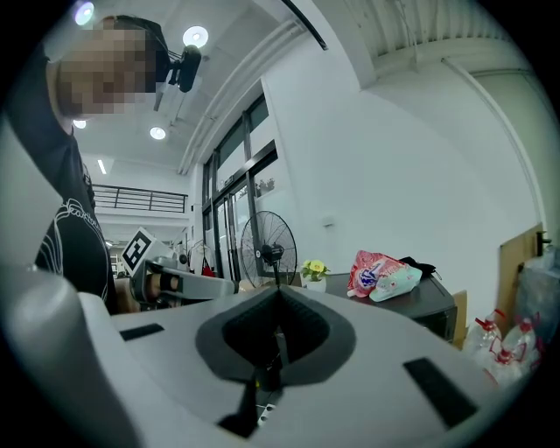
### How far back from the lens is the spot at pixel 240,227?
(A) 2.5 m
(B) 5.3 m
A

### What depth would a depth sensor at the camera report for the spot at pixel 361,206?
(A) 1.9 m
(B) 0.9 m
B

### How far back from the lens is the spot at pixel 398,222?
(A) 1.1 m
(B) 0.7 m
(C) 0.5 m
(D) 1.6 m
B

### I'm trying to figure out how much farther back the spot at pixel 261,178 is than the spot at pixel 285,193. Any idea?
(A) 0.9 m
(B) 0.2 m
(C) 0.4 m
C

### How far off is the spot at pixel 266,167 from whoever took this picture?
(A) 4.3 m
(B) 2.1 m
B

